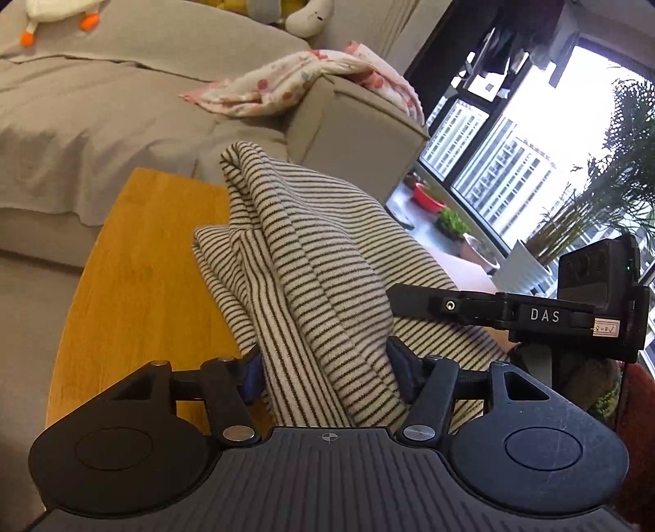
Q: As seen in the photo, which lies farther from the camera: the point at (160, 55) or the point at (154, 107)? Tell me briefly.
A: It would be the point at (160, 55).
Q: What depth does the camera see the point at (295, 144) at? Tell me briefly.
A: I'd say 60.8 centimetres.
Q: Estimate the camera's range to the point at (429, 235). Tell me briefly.
A: Roughly 212.2 centimetres from the viewpoint.
Q: Can you measure the point at (154, 107) to the point at (408, 36)? Tell me briefly.
A: Approximately 80.2 centimetres.
